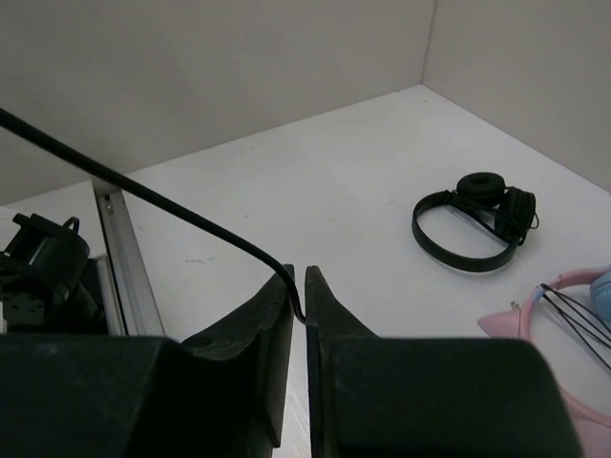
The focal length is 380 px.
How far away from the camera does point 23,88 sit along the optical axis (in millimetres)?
512

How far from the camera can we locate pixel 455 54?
0.769m

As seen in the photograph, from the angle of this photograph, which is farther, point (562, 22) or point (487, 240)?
point (562, 22)

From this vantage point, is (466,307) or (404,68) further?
(404,68)

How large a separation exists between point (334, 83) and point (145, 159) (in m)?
0.400

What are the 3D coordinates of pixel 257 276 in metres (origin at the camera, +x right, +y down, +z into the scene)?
(-0.076, 0.067, 0.503)

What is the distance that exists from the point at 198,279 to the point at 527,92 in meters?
0.640

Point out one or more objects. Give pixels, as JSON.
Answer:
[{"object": "thin black cable", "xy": [143, 195]}]

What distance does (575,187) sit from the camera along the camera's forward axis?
24.10 inches

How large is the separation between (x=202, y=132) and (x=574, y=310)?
0.637 m

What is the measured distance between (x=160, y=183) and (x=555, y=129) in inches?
27.11

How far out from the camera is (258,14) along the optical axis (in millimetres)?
611

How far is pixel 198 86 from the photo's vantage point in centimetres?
63.5

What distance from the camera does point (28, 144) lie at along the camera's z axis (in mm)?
560

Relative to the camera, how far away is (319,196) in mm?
613

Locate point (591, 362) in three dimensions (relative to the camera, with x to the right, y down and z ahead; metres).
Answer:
(0.302, 0.148, 0.403)

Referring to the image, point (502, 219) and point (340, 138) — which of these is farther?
point (340, 138)

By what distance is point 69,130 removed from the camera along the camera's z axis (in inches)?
22.71
